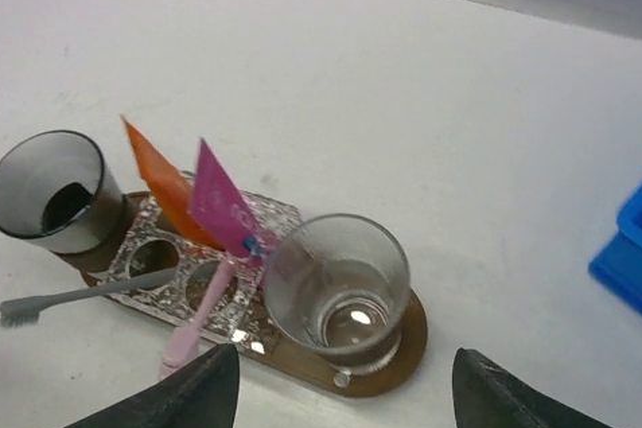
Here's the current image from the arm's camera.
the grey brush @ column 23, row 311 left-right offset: 7 in to the left
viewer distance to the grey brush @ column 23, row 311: 11 in
